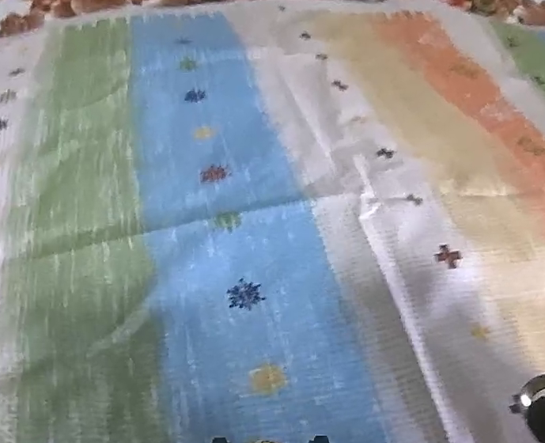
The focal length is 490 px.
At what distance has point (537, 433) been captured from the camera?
145 millimetres

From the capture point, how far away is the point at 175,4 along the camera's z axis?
0.629 meters

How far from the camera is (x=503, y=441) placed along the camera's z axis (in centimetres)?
23.2

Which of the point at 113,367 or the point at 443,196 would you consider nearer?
the point at 113,367

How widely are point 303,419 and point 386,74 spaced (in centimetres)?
39.7

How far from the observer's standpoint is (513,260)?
1.087ft

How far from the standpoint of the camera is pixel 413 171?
388mm

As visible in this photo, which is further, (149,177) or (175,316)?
(149,177)

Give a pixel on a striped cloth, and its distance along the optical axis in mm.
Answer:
(119, 256), 314 mm

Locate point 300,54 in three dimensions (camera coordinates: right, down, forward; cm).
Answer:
(3.1, -18.9, 52.4)

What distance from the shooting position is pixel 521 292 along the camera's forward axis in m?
0.312

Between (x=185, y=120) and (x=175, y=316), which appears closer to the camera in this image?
(x=175, y=316)

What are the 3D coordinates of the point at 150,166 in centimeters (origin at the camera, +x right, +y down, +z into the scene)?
(-9.5, -4.6, 37.8)

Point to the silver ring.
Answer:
(536,389)

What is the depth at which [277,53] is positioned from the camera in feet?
1.708

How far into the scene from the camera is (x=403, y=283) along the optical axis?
1.009 ft

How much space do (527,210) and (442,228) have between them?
97 mm

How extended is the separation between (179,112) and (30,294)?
0.709ft

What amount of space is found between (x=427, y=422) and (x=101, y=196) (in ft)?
0.899
